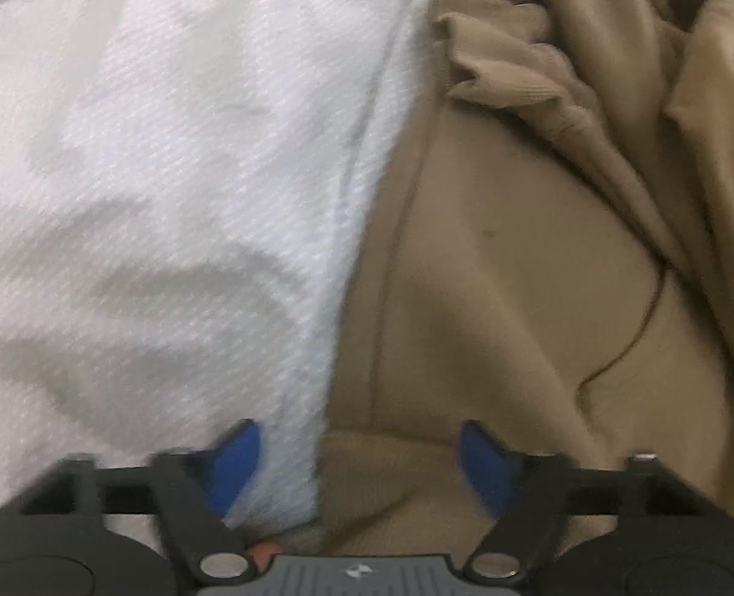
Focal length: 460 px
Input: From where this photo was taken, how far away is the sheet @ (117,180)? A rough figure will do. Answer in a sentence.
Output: The sheet @ (117,180) lies at roughly 17 centimeters from the camera.
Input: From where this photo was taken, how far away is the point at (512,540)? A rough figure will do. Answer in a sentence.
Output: The point at (512,540) lies at roughly 7 centimeters from the camera.
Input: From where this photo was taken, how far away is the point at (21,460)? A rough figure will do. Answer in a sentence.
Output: The point at (21,460) lies at roughly 14 centimeters from the camera.
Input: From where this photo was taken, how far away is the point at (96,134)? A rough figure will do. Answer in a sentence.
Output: The point at (96,134) lies at roughly 17 centimeters from the camera.
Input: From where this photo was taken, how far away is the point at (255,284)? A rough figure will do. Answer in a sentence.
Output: The point at (255,284) lies at roughly 18 centimeters from the camera.
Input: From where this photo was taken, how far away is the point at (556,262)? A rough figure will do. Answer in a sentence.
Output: The point at (556,262) lies at roughly 21 centimeters from the camera.
